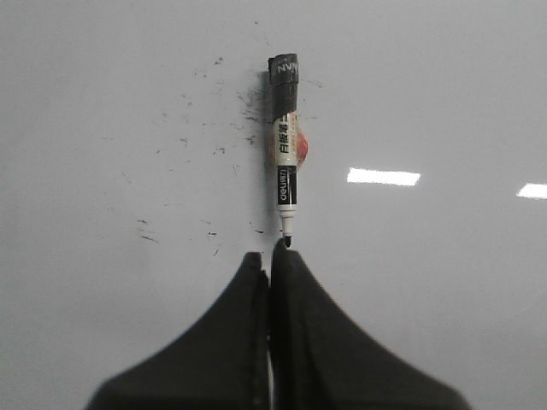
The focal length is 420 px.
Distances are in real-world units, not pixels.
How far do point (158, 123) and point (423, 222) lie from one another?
0.23 metres

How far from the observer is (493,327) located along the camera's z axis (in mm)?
337

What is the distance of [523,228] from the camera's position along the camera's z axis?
0.34m

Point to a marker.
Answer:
(285,145)

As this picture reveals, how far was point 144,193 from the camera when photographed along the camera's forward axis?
0.33 metres

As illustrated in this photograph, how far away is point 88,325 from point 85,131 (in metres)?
0.15

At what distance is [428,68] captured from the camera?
0.34 metres

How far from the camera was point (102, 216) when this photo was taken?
32.6 cm

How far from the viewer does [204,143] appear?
0.33 meters

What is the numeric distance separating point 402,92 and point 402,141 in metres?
0.04

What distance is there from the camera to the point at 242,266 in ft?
0.35

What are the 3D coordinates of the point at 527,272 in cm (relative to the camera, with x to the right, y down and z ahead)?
(20.3, 6.9, 33.8)

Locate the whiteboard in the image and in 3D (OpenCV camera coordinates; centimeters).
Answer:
(103, 128), at (-13.2, -4.5, 32.6)

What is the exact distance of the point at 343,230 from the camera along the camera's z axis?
1.105ft

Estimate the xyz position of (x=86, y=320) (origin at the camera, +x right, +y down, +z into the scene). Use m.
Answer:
(-0.146, 0.105, 0.330)

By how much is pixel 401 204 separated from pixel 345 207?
0.04 metres
